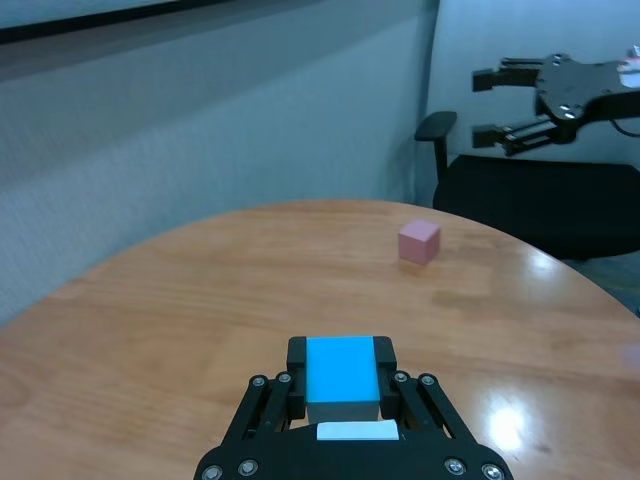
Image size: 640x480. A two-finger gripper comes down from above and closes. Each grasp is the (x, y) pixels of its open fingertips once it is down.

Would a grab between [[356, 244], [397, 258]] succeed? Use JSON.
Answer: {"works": false, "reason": "finger_hits_object"}

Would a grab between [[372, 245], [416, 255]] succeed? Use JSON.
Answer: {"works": false, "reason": "finger_hits_object"}

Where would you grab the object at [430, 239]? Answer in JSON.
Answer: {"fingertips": [[396, 244], [441, 255]]}

